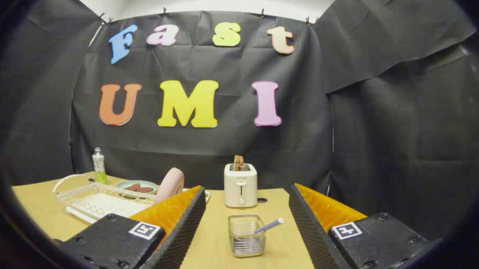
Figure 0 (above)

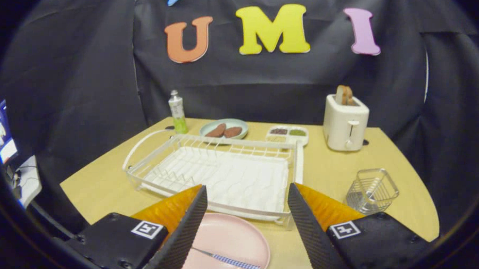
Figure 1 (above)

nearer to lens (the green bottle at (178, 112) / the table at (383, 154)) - The table.
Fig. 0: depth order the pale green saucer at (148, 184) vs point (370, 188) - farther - The pale green saucer at (148, 184).
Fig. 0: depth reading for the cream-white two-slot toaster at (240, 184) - 0.58m.
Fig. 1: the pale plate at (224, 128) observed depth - 0.74m.
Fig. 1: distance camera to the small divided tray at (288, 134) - 0.67m.
